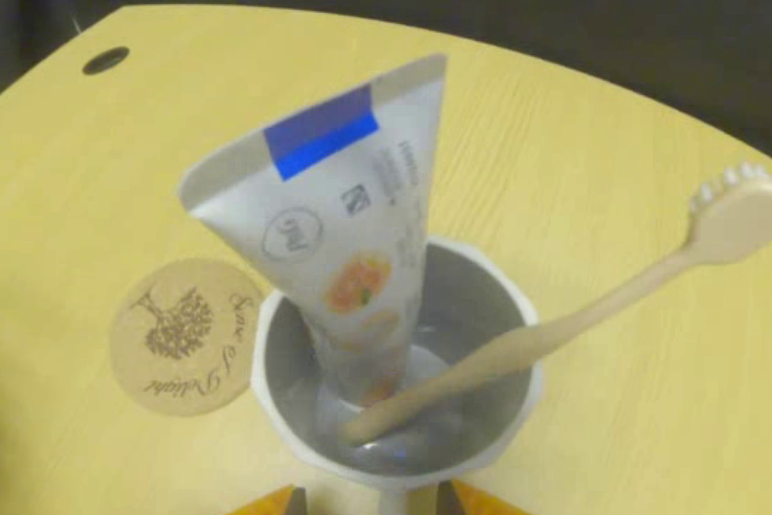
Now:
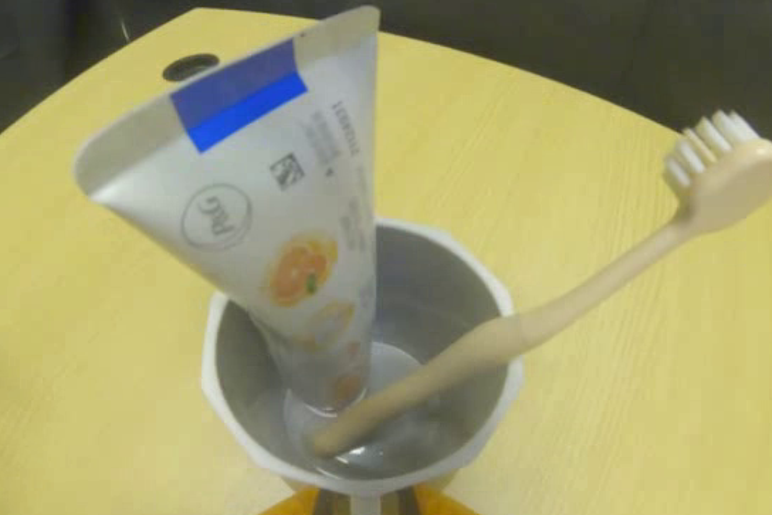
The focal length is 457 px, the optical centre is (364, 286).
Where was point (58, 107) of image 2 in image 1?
[1, 111]
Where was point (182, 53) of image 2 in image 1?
[104, 48]
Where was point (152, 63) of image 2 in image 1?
[79, 60]
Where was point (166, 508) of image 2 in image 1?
[39, 406]
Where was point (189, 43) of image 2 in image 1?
[113, 39]
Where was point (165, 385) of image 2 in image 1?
[46, 314]
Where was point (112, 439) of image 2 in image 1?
[12, 358]
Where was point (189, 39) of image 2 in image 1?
[114, 35]
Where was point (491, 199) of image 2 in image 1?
hidden
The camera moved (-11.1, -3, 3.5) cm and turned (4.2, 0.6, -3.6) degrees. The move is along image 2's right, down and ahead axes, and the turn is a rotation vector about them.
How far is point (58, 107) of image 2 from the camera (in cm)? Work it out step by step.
Match in image 1: (1, 111)
Lens distortion: too large to triangulate
Estimated depth: about 34.7 cm
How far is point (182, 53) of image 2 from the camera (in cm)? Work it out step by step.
Match in image 1: (104, 48)
Lens distortion: too large to triangulate
Estimated depth: about 38.9 cm
